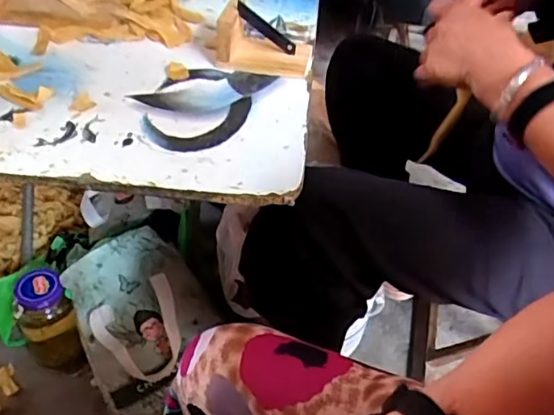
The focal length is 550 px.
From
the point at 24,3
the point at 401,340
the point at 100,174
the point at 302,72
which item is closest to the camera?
the point at 100,174

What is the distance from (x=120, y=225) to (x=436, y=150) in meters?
0.540

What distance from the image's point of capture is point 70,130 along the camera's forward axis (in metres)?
0.603

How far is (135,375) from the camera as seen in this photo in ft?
2.569

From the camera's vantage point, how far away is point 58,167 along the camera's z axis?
0.558 metres

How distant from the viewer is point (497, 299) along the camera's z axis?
0.647m

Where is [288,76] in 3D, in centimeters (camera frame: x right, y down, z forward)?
(1.4, -16.3, 69.9)

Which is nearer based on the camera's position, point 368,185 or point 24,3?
point 368,185

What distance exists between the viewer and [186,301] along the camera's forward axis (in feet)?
2.701

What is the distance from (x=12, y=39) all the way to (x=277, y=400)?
0.609 metres

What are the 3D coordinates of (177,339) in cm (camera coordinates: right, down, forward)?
(-14.7, 19.4, 80.3)

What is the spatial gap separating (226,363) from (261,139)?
256 millimetres

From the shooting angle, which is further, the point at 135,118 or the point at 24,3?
the point at 24,3

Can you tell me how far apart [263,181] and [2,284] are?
583 millimetres

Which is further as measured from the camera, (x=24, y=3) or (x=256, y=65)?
(x=24, y=3)

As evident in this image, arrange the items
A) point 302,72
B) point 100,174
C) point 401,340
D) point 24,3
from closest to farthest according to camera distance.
point 100,174
point 302,72
point 24,3
point 401,340

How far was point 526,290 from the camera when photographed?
64.0 centimetres

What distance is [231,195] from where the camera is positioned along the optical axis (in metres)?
0.538

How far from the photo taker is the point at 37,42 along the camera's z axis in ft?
2.465

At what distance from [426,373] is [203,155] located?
605mm

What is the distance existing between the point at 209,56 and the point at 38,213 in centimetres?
57.4

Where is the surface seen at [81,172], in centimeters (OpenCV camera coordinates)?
(-19.6, -3.5, 54.9)

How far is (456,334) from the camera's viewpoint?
103.4 centimetres
